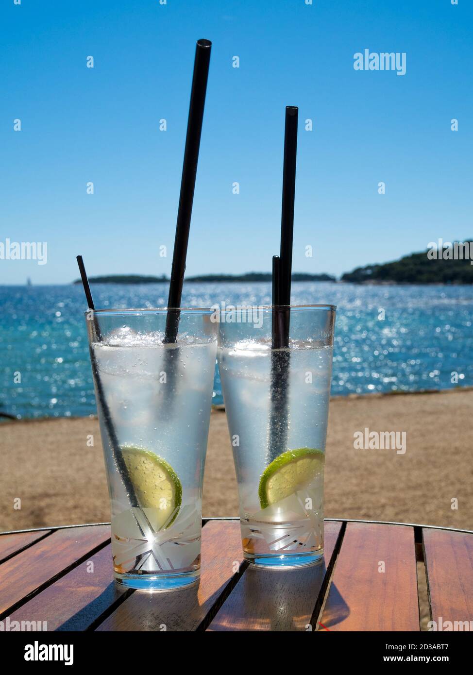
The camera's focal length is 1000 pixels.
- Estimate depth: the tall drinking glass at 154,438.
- About 52.3 cm.
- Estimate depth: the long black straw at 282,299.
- About 55.5 cm.
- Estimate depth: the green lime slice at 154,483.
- About 52.0 cm.
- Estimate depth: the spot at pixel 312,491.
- About 55.3 cm.
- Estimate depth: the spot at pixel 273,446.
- About 54.9 cm.
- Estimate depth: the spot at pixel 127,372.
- About 52.9 cm.
